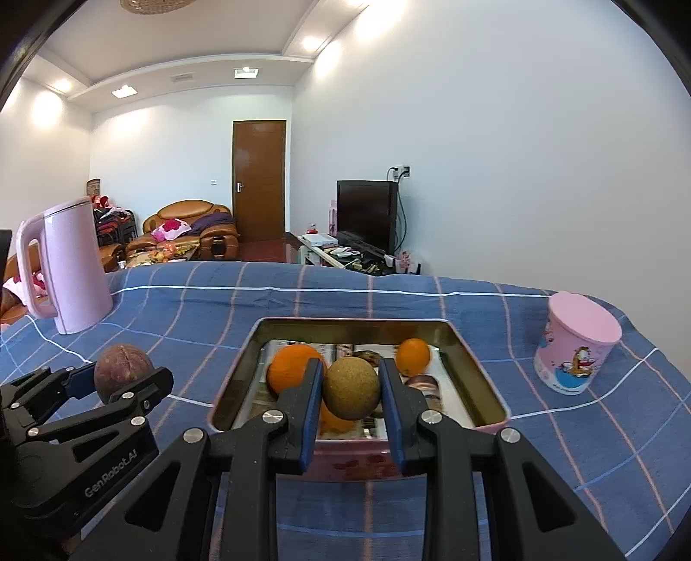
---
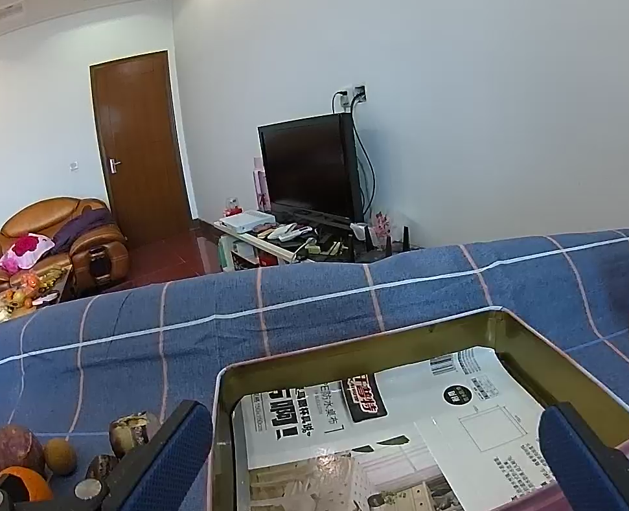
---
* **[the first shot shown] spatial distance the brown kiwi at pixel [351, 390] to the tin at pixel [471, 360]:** 0.15 m.
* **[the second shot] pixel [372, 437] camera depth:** 0.22 m.
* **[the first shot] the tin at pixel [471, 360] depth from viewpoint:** 0.21 m.
